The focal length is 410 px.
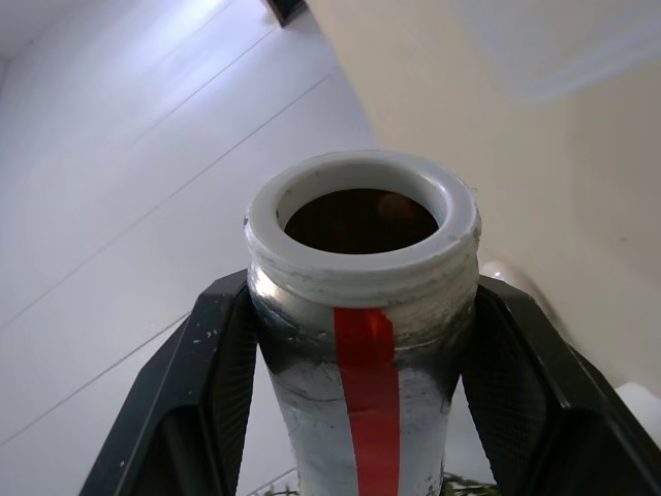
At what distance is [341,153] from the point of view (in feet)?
0.26

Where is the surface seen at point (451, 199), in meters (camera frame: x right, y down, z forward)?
(0.021, -0.009, 0.071)

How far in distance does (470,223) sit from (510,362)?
2.5 cm

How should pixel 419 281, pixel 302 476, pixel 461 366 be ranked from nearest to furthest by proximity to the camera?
pixel 419 281, pixel 461 366, pixel 302 476

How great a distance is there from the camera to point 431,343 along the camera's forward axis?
0.223 ft

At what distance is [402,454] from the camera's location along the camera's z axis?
0.09 m

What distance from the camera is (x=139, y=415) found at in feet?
0.19

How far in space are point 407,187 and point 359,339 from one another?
31 millimetres

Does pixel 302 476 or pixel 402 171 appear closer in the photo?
pixel 402 171

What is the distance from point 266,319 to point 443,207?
0.04m

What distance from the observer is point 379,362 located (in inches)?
2.66

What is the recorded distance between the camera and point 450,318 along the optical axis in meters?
0.07

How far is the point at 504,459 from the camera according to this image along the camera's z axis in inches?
2.92

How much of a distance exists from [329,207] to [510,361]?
44mm

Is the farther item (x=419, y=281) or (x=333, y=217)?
(x=333, y=217)

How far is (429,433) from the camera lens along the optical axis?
8.7 centimetres

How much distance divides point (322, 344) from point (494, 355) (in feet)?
0.10

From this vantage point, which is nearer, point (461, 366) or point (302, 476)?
point (461, 366)

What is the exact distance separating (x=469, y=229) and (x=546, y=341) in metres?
0.02

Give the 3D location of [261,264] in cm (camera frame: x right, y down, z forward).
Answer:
(-1.1, 0.2, 6.7)

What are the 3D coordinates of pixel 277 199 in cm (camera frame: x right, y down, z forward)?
(-1.0, -0.9, 7.5)

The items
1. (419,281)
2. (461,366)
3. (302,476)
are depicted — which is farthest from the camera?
(302,476)

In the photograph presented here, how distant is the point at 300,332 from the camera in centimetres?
6.8
